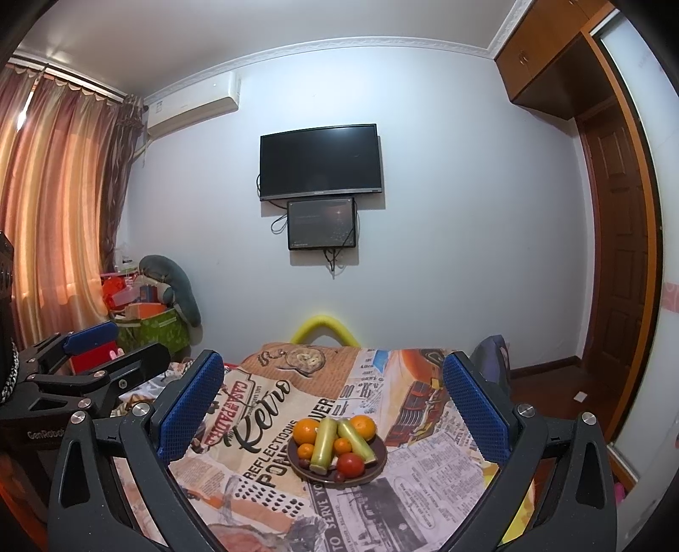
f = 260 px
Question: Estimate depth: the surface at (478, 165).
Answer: 1.37 m

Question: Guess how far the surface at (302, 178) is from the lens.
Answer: 1.45 m

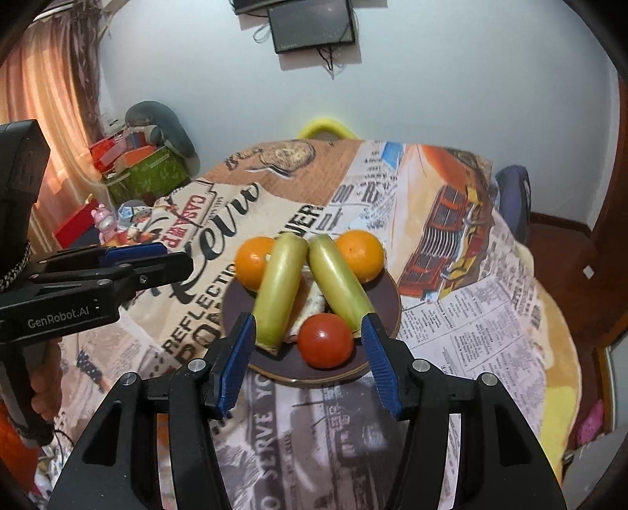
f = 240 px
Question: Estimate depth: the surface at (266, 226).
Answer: 0.40 m

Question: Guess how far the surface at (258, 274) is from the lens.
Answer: 0.25 m

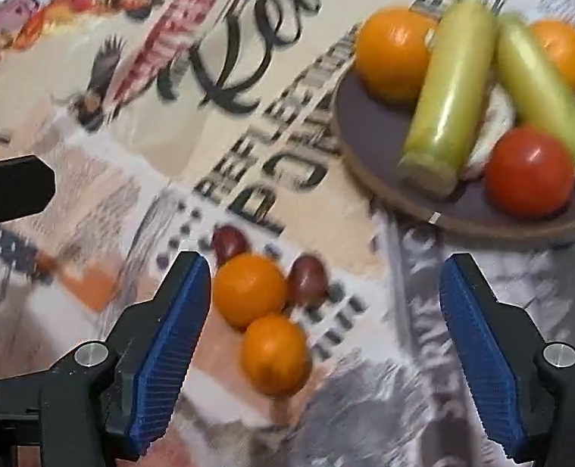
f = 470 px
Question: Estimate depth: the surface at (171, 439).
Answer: 0.19 m

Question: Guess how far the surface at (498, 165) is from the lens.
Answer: 0.22 m

